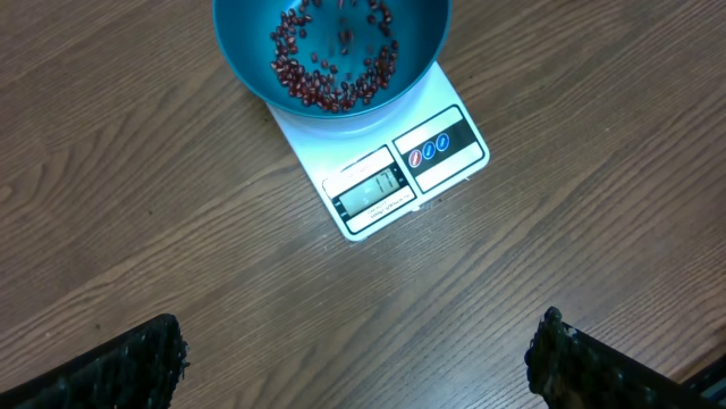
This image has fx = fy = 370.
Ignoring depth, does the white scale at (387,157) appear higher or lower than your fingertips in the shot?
higher
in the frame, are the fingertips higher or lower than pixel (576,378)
higher
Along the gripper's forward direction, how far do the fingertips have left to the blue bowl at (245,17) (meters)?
0.257
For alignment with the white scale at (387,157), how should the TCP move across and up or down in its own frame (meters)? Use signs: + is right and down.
0.021, 0.035
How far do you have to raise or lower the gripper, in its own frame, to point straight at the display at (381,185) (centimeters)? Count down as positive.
5.8
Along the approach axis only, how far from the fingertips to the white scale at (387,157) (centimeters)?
24.6
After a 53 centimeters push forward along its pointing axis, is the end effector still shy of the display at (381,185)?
no
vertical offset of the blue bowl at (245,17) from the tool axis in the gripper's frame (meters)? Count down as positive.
-0.078
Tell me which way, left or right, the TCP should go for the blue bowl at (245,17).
left
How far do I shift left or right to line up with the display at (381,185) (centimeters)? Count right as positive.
1.6
